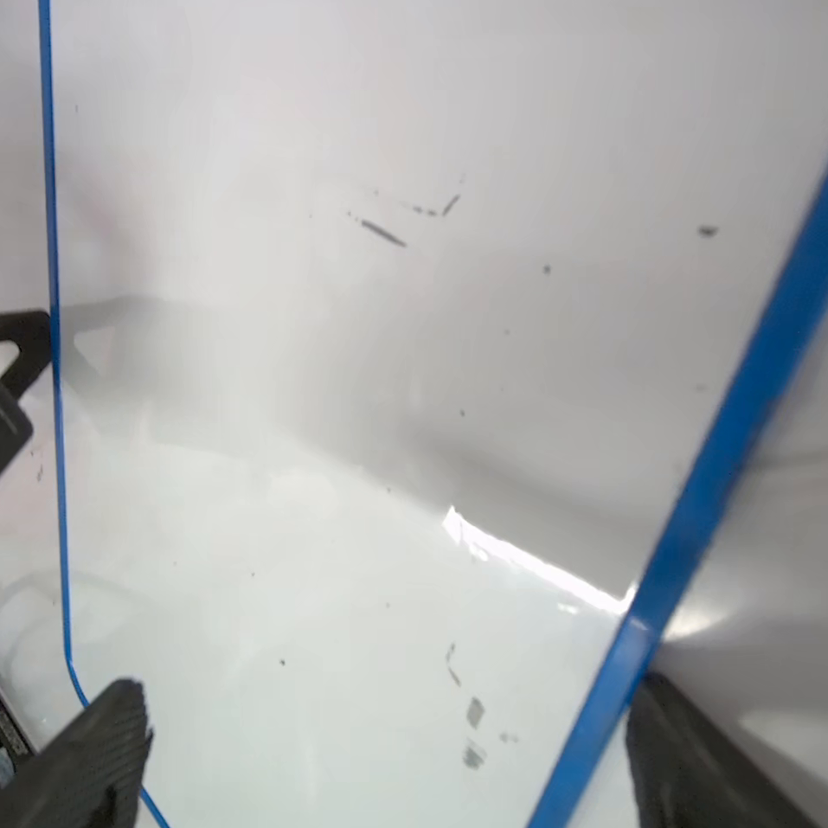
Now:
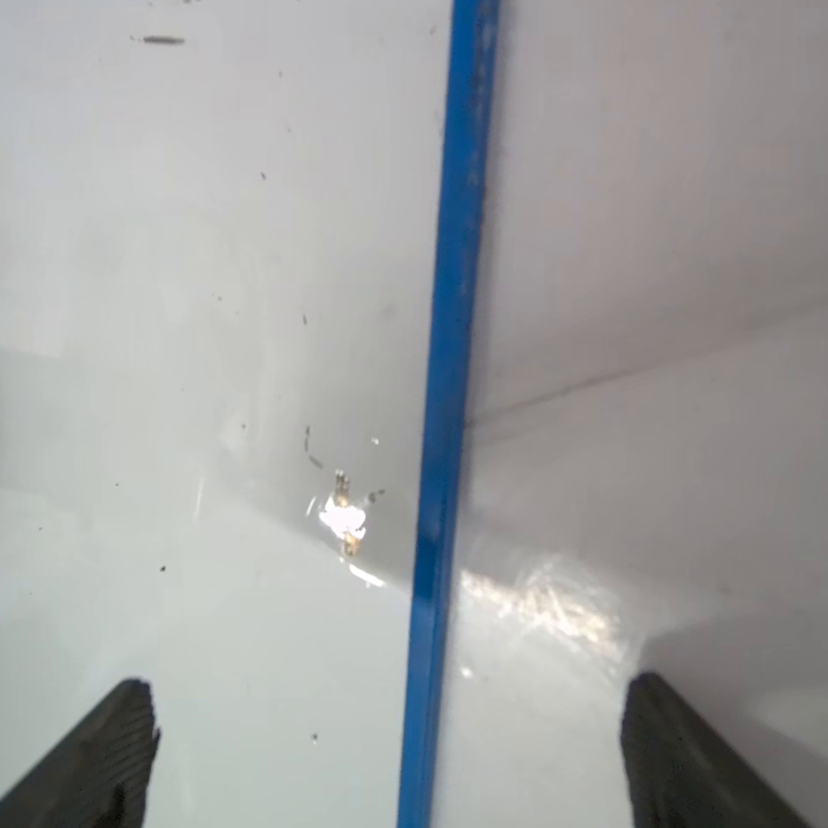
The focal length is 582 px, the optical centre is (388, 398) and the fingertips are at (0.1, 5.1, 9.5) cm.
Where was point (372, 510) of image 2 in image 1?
[589, 518]
